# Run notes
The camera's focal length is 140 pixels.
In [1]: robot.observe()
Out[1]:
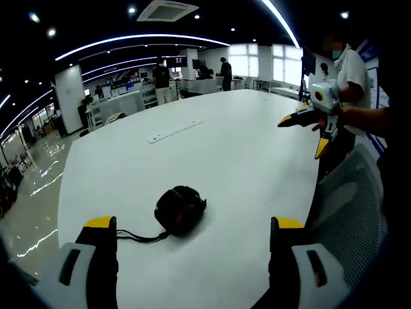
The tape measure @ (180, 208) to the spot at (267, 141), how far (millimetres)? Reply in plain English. The distance separating the tape measure @ (180, 208) and the spot at (267, 141) is roughly 454 mm.
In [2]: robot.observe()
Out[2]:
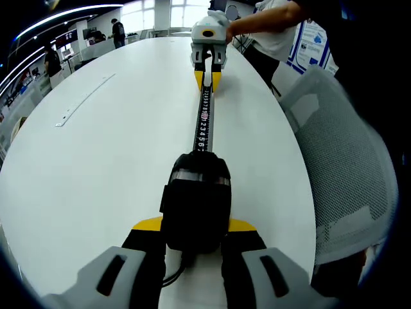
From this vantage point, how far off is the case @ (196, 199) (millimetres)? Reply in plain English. The image puts the case @ (196, 199) at a depth of 84 mm.
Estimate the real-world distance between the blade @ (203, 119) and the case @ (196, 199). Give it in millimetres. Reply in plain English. The blade @ (203, 119) and the case @ (196, 199) are 175 mm apart.
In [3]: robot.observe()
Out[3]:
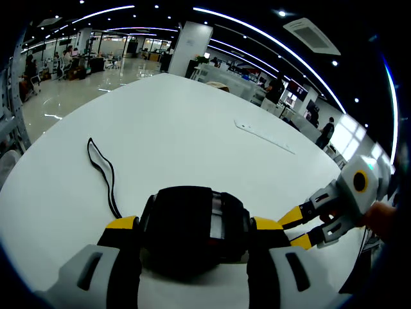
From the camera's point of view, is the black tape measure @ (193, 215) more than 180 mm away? No.
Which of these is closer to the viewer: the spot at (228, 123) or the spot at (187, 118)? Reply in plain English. Weighing the spot at (228, 123) against the spot at (187, 118) for camera distance, the nearer is the spot at (187, 118).
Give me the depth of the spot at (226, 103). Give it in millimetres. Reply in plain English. The scene depth at the spot at (226, 103) is 620 mm.
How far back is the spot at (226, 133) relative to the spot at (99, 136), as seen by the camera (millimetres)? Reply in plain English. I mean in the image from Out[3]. The camera's distance to the spot at (226, 133) is greater than its distance to the spot at (99, 136) by 162 mm.
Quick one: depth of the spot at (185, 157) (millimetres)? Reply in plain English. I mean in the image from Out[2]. The spot at (185, 157) is at a depth of 99 mm.
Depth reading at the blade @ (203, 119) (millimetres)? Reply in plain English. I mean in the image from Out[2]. Measured from the camera, the blade @ (203, 119) is 233 mm away.
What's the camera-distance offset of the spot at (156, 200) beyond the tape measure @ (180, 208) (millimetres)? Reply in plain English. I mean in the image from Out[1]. Subtracting the depth of the tape measure @ (180, 208) from that of the spot at (156, 200) gives 103 mm.
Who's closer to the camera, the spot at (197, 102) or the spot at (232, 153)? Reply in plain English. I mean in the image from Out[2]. Of the spot at (197, 102) and the spot at (232, 153), the one in front from the camera's view is the spot at (232, 153).
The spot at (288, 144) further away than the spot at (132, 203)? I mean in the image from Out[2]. Yes.
